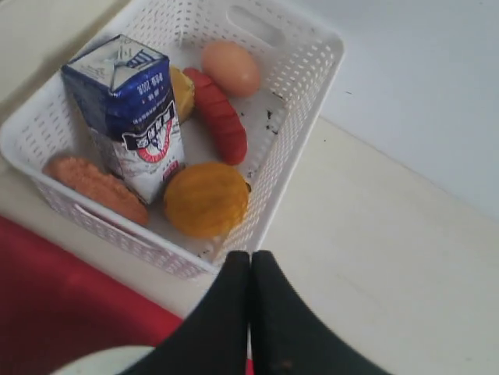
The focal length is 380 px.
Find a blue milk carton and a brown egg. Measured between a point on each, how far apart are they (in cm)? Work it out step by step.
Blue milk carton: pixel (118, 82), depth ~ 20.2 cm
Brown egg: pixel (228, 62), depth ~ 32.5 cm
Gap in the image plane ~ 6.8 cm
Depth gap = 32.5 - 20.2 = 12.3 cm
Distance = sqrt(gap in the image plane**2 + depth gap**2) = sqrt(6.8**2 + 12.3**2) = 14.1 cm
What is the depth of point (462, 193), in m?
0.382
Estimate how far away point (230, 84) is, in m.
0.331
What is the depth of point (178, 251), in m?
0.193
